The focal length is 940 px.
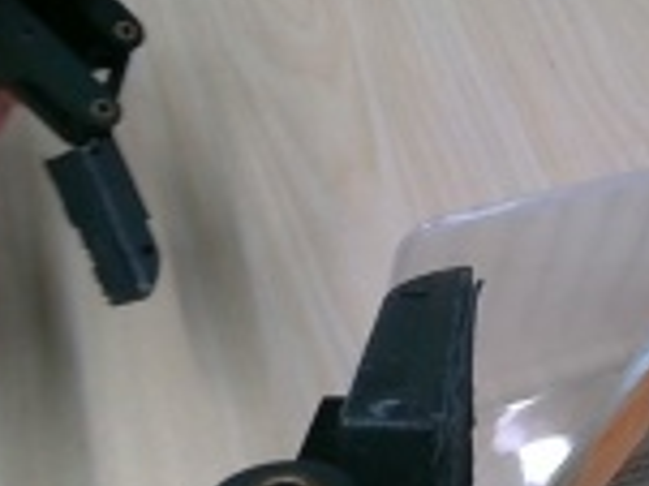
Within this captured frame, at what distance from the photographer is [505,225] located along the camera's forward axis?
225 millimetres

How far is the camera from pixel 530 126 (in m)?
0.36

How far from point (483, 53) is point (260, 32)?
9.0 centimetres

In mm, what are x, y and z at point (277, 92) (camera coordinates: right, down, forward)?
(-16, -57, 366)

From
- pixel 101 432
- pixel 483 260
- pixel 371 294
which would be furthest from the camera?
pixel 371 294

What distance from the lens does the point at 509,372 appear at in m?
0.28

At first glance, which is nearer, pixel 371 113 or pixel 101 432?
pixel 101 432

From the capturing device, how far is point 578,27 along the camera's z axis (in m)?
0.40

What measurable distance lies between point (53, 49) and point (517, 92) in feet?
0.64

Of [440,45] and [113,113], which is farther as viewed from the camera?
[440,45]

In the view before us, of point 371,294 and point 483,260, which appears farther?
point 371,294

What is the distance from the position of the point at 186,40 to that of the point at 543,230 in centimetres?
19.6

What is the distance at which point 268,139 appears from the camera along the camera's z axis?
0.35 m

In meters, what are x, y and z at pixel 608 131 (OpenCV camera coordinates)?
(0.113, -0.045, 0.362)

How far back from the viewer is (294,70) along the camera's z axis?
37.3 cm

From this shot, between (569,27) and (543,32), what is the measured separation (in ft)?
0.04

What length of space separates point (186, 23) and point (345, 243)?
11.9 centimetres

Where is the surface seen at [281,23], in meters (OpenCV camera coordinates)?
(-0.015, -0.088, 0.387)

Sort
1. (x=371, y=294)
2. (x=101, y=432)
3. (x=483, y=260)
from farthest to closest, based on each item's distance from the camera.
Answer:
1. (x=371, y=294)
2. (x=101, y=432)
3. (x=483, y=260)

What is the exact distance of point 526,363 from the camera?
11.18 inches

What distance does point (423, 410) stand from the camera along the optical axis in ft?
0.23

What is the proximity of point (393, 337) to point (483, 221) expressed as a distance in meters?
0.14

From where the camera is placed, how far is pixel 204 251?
324 millimetres
